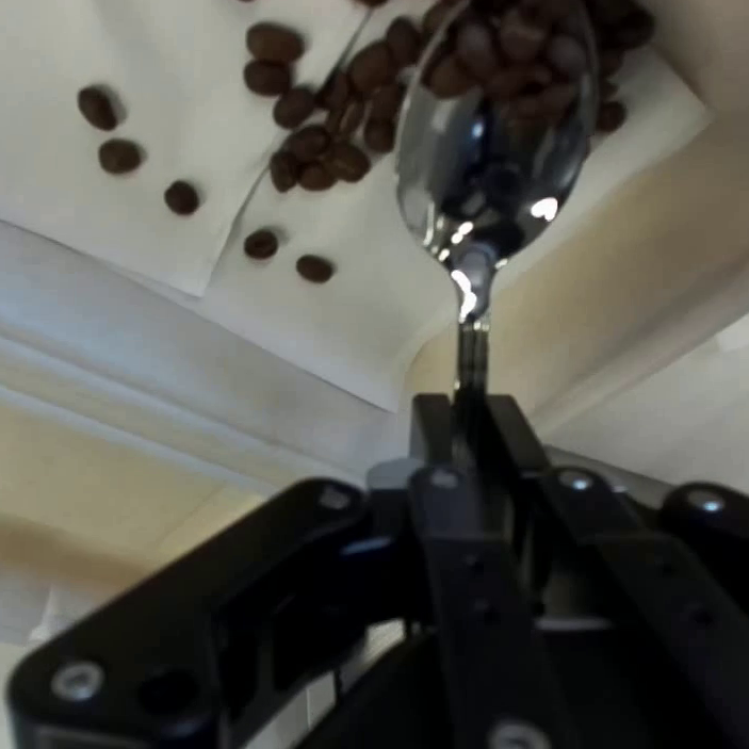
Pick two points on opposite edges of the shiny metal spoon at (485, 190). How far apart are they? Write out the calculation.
Actual size ≈ 3.3 cm
Edges: (398, 153), (553, 219)
Apparent size = √((553 − 398)² + (219 − 153)²) = 168 px
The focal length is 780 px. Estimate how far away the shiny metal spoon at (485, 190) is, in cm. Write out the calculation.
Distance = focal length × actual size / apparent size = 780 × 3.3 / 168 = 15.3 cm
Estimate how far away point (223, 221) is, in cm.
20.3
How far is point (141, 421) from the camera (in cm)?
20.8
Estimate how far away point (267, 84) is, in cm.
17.6
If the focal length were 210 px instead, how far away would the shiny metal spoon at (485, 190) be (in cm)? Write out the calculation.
Distance = focal length × actual size / apparent size = 210 × 3.3 / 168 = 4.1 cm
